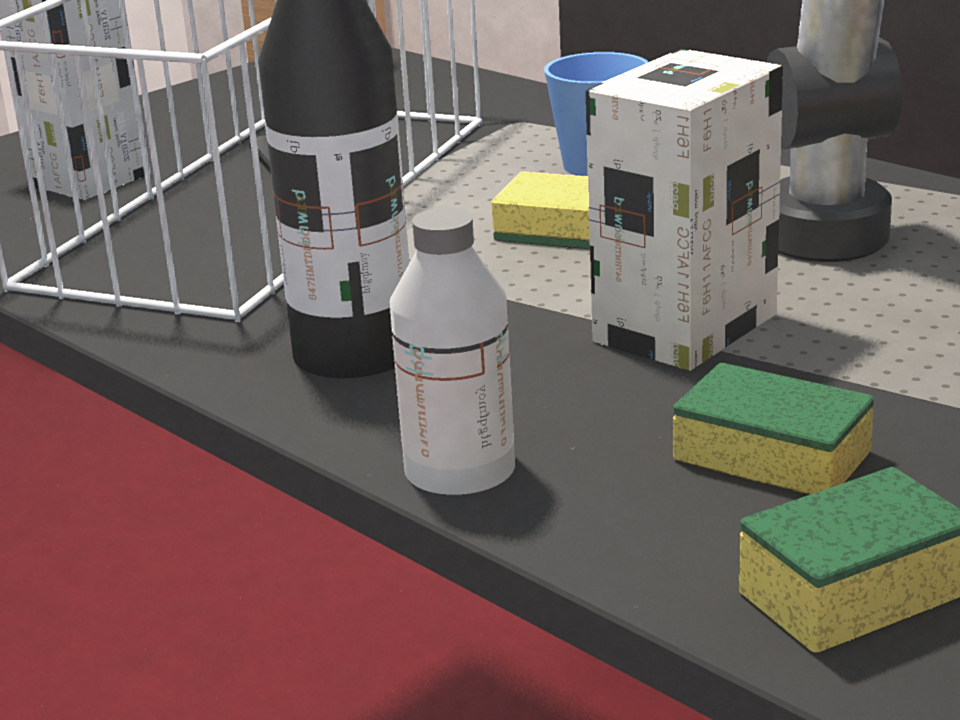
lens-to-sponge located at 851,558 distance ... 71 centimetres.
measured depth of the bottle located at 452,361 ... 82 centimetres.
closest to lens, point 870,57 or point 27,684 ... Point 870,57.
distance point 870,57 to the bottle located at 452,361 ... 40 centimetres.
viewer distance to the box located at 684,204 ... 92 centimetres.
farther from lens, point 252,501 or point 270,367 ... Point 252,501.
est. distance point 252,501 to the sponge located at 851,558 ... 206 centimetres.
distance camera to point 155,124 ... 145 centimetres.
